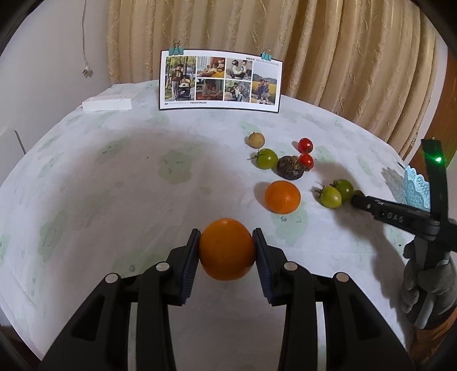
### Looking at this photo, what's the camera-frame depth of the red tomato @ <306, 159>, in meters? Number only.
0.245

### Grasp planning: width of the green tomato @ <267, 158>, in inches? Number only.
1.3

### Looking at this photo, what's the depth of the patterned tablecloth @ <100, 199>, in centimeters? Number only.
17.0

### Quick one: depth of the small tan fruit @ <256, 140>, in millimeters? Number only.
266

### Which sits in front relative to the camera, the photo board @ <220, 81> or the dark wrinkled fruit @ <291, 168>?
dark wrinkled fruit

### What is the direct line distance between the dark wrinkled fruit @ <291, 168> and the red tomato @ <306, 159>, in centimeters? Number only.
4.3

